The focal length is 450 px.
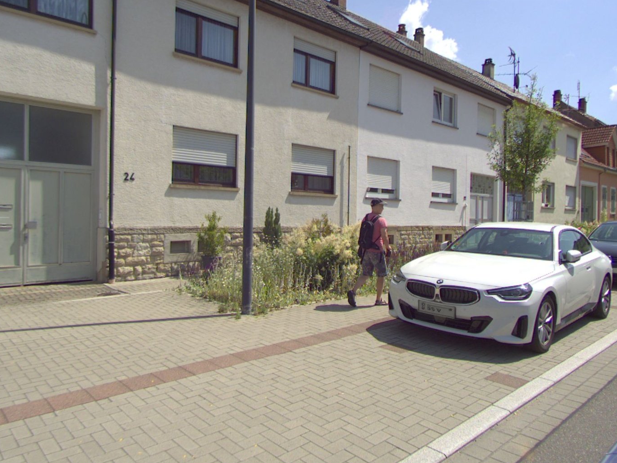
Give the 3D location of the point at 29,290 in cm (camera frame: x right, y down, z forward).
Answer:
(-502, 104, 775)

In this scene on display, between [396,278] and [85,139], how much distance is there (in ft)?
24.6

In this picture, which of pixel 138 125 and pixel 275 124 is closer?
pixel 138 125

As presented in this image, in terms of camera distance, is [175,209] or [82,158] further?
[175,209]

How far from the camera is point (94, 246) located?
9070 millimetres

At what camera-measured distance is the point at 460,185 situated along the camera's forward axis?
18.8 metres

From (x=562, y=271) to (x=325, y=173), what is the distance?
832 centimetres

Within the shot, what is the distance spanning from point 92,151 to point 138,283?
280cm

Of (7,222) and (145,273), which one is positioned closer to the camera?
(7,222)

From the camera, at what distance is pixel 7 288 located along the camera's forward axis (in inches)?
312

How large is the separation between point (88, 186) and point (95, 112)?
149cm

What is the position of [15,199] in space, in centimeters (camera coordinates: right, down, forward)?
(-553, -58, 805)

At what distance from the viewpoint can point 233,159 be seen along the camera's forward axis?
36.6 feet

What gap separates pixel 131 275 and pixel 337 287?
4.37 meters

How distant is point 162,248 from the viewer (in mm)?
9758

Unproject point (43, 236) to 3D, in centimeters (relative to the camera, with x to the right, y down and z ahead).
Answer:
(-519, 10, 842)

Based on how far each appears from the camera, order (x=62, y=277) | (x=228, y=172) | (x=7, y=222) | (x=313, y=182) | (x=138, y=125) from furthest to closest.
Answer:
(x=313, y=182), (x=228, y=172), (x=138, y=125), (x=62, y=277), (x=7, y=222)

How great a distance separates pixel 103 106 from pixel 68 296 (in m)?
3.78

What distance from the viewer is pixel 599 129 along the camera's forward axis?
3272cm

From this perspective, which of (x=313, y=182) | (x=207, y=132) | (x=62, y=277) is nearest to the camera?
(x=62, y=277)

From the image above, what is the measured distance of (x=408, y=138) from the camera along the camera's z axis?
52.8 ft

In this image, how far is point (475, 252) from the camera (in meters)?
6.25

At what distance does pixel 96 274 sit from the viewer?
912 centimetres
